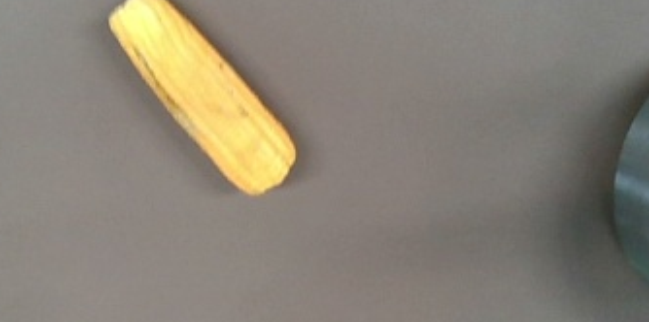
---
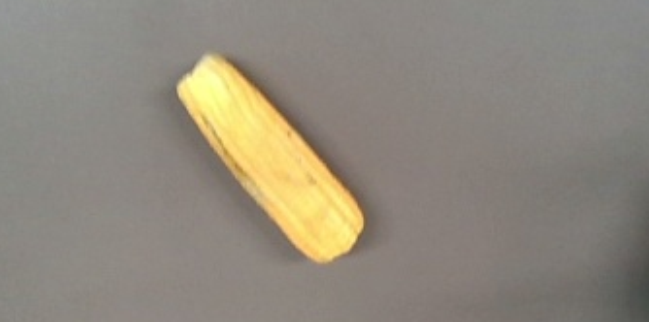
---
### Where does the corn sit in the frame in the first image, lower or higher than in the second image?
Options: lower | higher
higher

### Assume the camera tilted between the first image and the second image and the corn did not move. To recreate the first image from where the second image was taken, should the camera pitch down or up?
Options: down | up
down

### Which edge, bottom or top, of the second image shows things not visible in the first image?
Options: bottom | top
top

